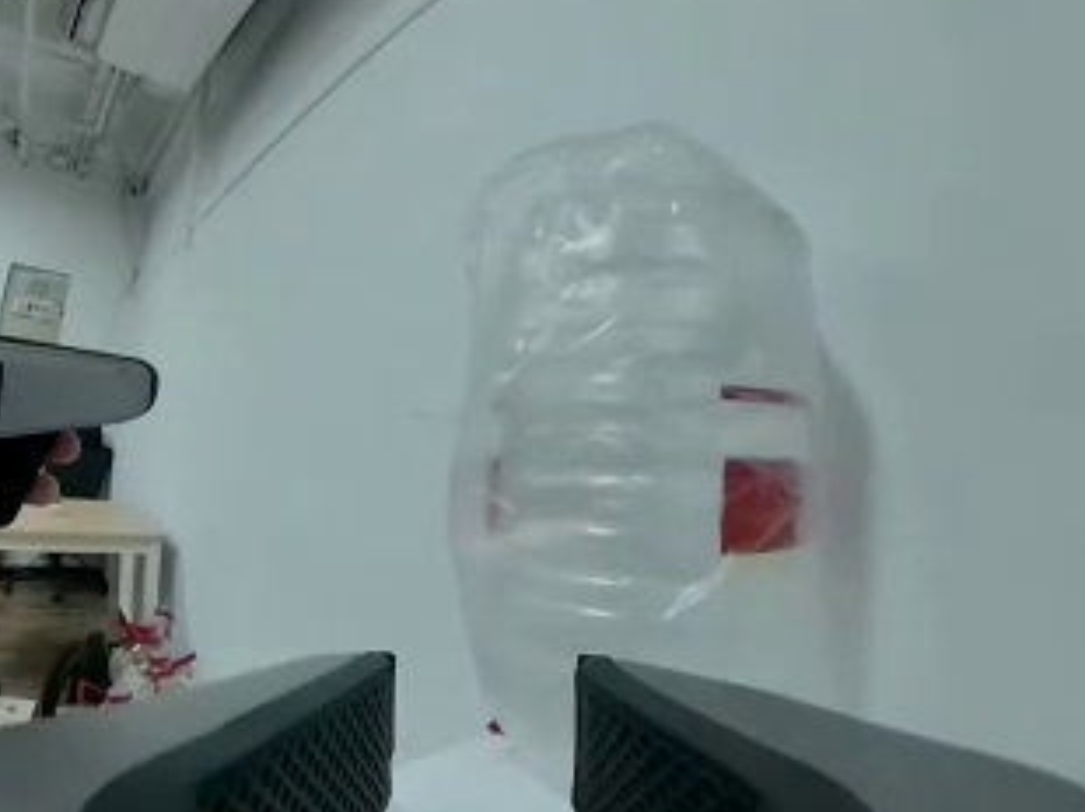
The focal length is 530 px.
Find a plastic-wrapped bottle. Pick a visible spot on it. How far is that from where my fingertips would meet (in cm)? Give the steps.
Where the fingertips would meet: at (445, 647), depth ≈ 10.7 cm
Plastic-wrapped bottle: at (635, 495), depth ≈ 29.3 cm
Ahead = object depth - fingertip depth = 29.3 - 10.7 = 18.6 cm
Right of the fingertips ≈ 9.7 cm
Down from the fingertips ≈ 0.2 cm
Distance = √(ahead² + right² + down²) = √(18.6² + 9.7² + 0.2²) = 21.0 cm
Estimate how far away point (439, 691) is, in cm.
70.7
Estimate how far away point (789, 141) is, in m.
0.472
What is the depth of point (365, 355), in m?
0.977
